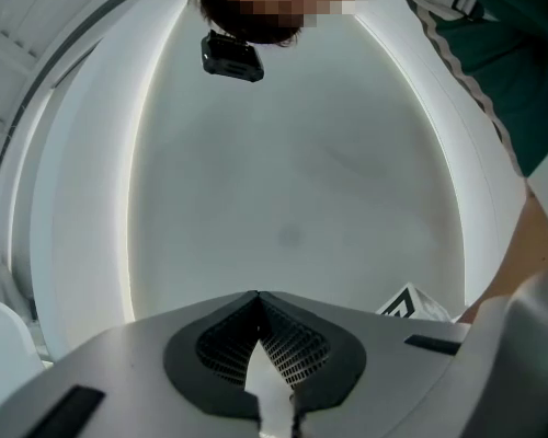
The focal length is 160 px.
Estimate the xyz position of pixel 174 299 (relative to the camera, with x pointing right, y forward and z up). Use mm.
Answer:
(-247, 352, -209)

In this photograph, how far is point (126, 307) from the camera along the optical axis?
0.326 meters

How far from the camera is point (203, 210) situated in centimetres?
34.4

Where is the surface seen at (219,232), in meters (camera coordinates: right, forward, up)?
(-0.117, 0.344, -0.030)

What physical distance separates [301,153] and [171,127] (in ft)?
1.097

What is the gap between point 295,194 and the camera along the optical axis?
1.081 ft

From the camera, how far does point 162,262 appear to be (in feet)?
1.157

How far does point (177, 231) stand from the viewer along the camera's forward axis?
0.349 m

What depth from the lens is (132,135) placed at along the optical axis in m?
0.338

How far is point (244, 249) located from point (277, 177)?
0.163 metres

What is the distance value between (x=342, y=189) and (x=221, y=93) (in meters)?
0.361

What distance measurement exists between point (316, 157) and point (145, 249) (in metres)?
0.469

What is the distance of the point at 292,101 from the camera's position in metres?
0.317

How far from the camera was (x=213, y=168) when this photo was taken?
336 mm

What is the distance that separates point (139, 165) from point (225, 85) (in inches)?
12.27

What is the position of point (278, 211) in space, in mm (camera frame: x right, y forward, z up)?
(10, 333, 14)

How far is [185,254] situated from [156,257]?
93 mm

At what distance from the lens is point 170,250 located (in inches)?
13.83
